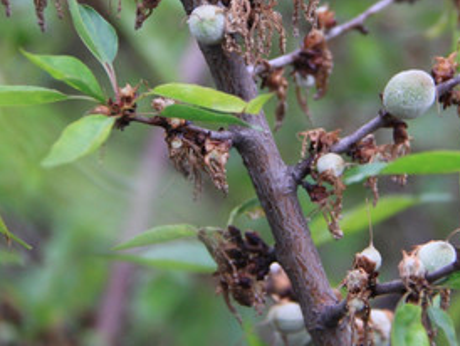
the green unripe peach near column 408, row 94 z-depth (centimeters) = 31
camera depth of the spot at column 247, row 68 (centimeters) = 32
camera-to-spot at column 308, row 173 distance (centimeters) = 32
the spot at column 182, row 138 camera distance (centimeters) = 31
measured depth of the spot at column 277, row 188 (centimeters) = 32
